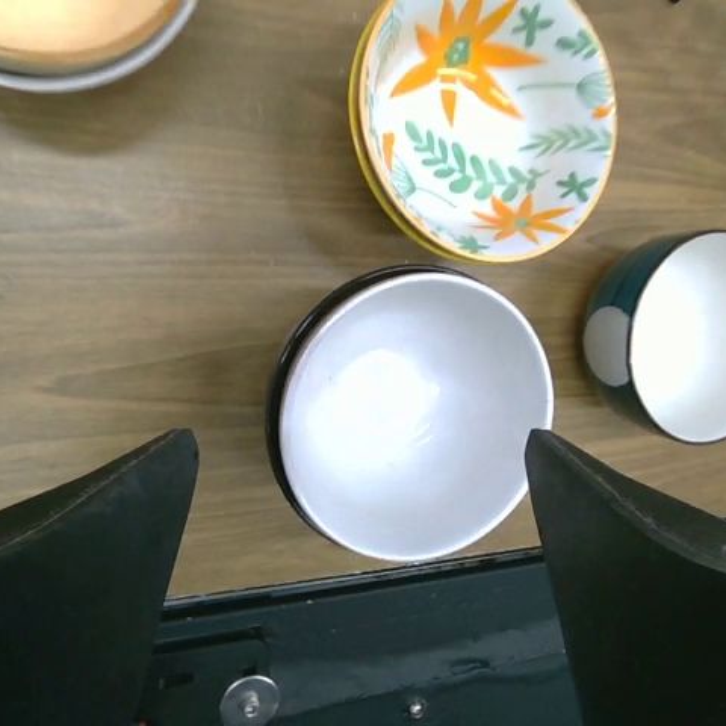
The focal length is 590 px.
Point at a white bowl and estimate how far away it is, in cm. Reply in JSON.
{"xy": [412, 413], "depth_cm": 28.6}
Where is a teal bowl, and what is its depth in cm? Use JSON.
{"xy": [691, 338], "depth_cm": 34.1}
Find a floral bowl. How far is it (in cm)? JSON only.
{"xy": [487, 123], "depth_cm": 28.6}
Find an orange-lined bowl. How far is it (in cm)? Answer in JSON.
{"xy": [41, 27], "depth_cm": 17.1}
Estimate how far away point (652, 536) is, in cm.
8.2
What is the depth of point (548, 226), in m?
0.264
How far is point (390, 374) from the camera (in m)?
0.285
